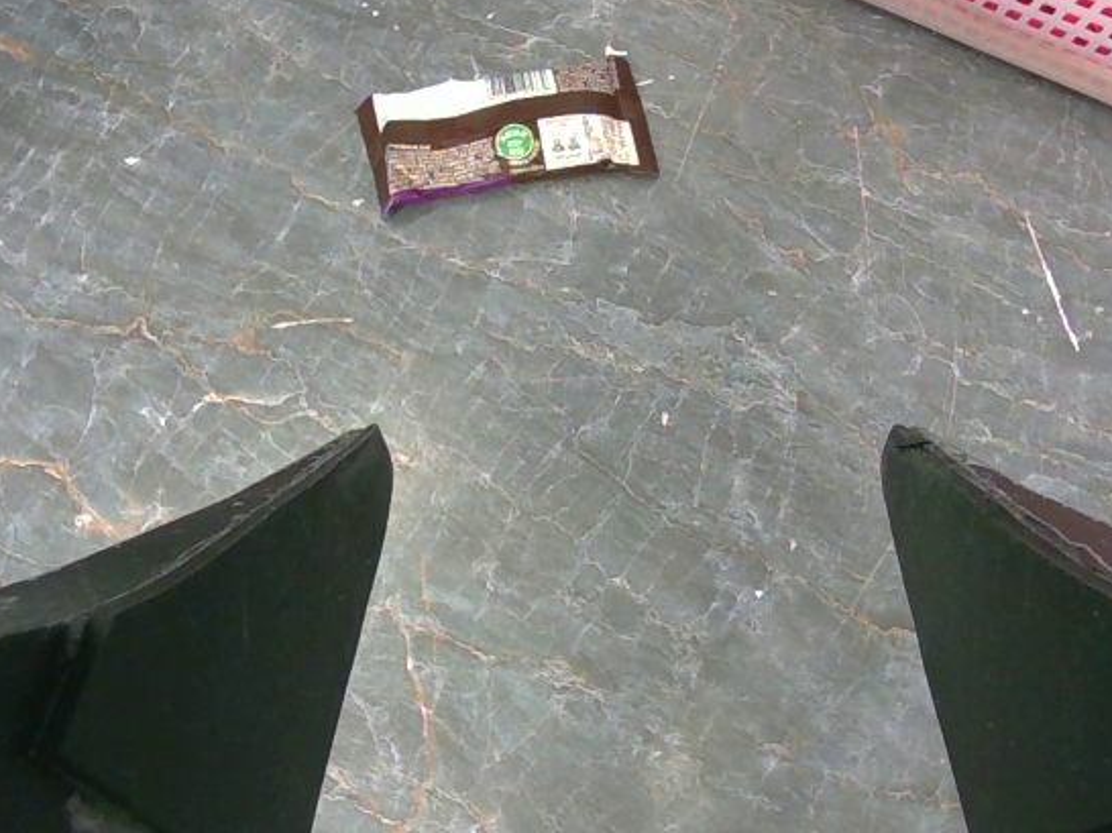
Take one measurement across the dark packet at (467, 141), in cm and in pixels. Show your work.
Physical span ≈ 12.6 cm
Endpoints: (368, 158), (643, 112)
Span in the image = sqrt((643 - 368)^2 + (158 - 112)^2) = 279 px
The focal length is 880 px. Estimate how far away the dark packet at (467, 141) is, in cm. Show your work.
Distance from the camera = focal length * physical span / span in the image = 880 * 12.6 / 279 = 39.7 cm
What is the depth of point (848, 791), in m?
0.326
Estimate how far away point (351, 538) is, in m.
0.130
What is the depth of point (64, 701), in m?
0.066
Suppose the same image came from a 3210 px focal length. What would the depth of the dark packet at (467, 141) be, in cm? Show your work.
Distance from the camera = focal length * physical span / span in the image = 3210 * 12.6 / 279 = 145.0 cm
